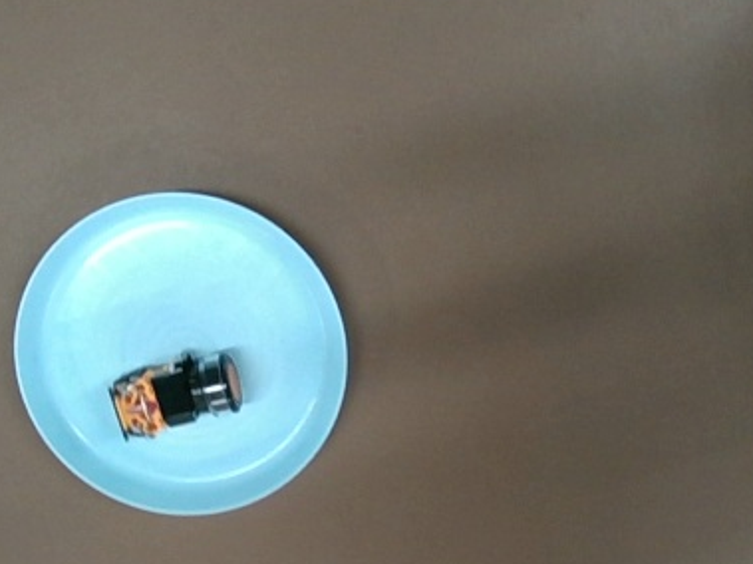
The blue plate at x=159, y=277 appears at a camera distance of 42.9 centimetres.
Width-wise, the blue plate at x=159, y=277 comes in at 18.5 centimetres.
